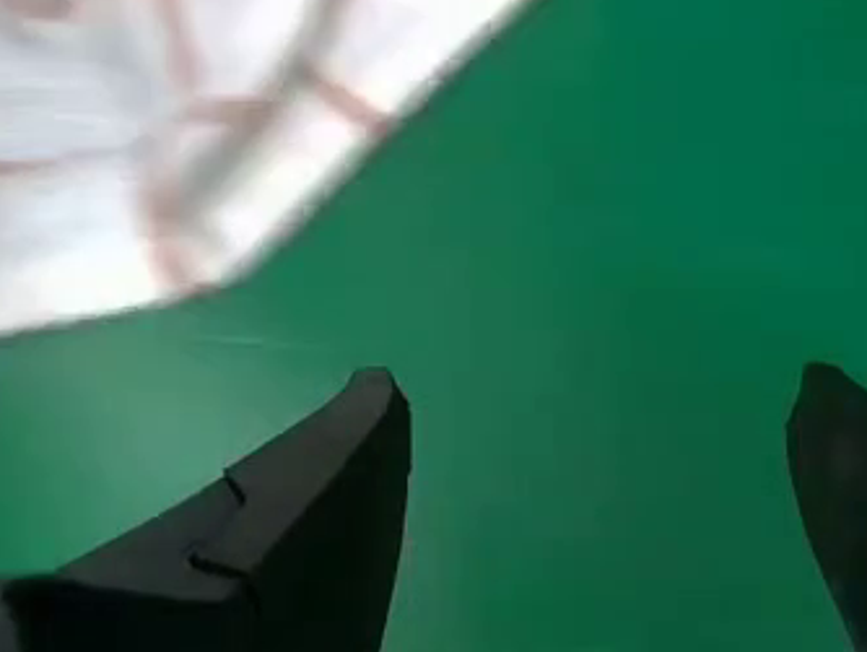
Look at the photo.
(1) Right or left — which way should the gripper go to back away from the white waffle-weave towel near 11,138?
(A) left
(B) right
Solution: (B) right
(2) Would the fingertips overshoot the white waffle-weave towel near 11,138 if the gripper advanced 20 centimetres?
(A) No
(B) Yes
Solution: (B) Yes
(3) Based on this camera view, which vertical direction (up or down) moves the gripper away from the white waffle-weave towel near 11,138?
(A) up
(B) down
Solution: (B) down
